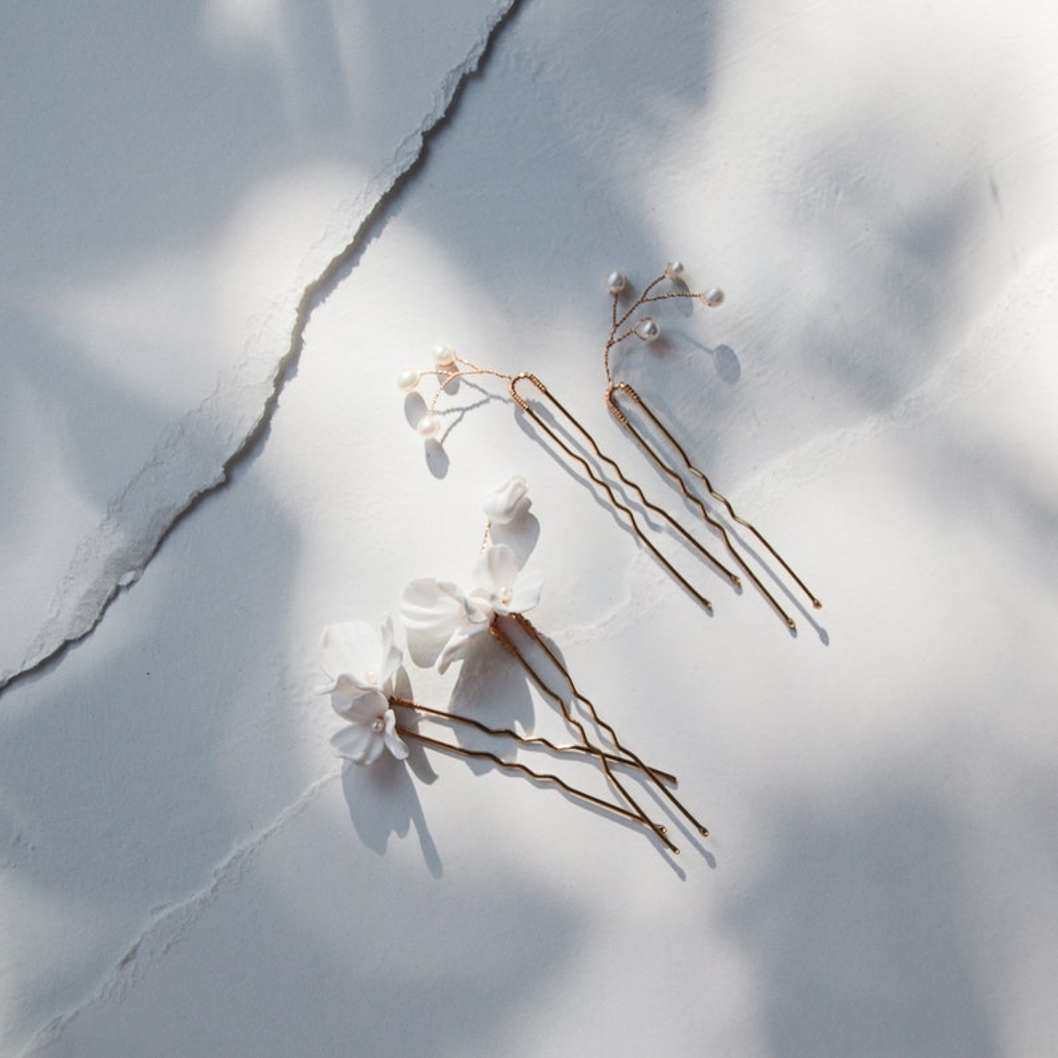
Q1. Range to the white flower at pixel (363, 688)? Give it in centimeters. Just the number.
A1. 39.1

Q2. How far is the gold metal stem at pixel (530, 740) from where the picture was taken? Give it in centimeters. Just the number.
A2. 39.8

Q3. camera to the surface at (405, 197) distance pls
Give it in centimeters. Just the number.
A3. 41.9

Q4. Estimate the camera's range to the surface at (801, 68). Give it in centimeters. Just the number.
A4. 41.0

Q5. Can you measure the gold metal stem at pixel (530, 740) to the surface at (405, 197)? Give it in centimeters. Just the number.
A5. 12.8

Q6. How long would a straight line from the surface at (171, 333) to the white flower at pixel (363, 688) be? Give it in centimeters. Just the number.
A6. 9.7

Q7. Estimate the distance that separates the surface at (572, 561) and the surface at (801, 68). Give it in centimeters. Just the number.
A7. 12.3

